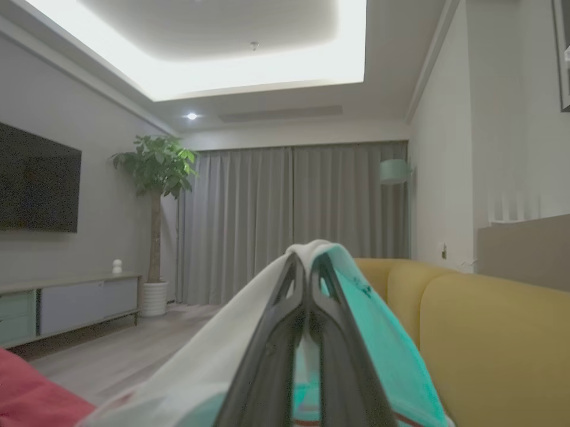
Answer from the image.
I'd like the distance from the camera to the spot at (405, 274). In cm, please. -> 175.8 centimetres
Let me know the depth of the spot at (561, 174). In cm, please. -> 115.8 centimetres
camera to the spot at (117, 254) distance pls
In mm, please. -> 3061 millimetres
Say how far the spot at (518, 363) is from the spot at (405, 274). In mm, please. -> 1320 millimetres
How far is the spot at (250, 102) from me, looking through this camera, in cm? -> 337.9 centimetres
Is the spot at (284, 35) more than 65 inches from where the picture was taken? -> yes
